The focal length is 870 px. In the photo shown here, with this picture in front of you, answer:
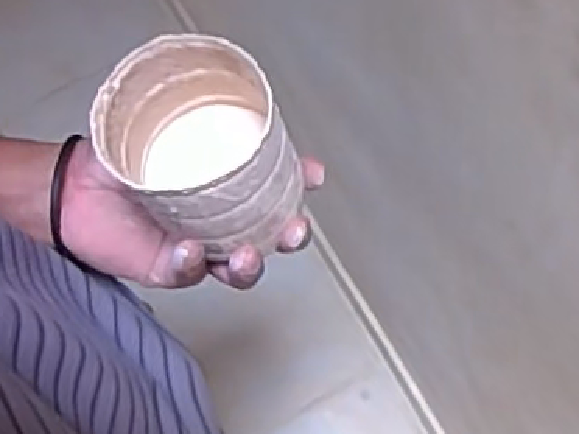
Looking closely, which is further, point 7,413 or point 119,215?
point 119,215

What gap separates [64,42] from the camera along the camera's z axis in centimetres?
187.9

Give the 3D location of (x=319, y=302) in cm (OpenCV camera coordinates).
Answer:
(5.2, 14.5, 150.2)

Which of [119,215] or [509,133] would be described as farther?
[509,133]

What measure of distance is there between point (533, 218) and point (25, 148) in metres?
0.35

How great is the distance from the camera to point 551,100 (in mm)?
513

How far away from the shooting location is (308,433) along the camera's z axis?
1.44 m

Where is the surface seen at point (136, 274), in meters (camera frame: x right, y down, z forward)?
(-0.086, 0.032, 0.495)

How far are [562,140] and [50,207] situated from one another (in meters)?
0.31

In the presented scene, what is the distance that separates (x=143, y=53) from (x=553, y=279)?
1.174 ft

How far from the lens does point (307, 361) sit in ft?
4.87

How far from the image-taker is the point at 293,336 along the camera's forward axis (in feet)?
4.92

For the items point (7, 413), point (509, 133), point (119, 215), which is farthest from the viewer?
point (509, 133)

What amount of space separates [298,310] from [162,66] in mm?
1094

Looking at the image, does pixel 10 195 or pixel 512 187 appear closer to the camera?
pixel 10 195

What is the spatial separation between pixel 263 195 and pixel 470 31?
0.22 m

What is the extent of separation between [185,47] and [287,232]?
0.12 meters

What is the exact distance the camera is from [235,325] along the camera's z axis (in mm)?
1516

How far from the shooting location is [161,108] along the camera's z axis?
46.7cm

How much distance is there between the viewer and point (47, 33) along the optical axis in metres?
1.89

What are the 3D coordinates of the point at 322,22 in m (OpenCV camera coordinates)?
(0.031, -0.182, 0.802)

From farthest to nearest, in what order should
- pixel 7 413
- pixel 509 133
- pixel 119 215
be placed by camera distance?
pixel 509 133
pixel 119 215
pixel 7 413

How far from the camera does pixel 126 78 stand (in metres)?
0.43
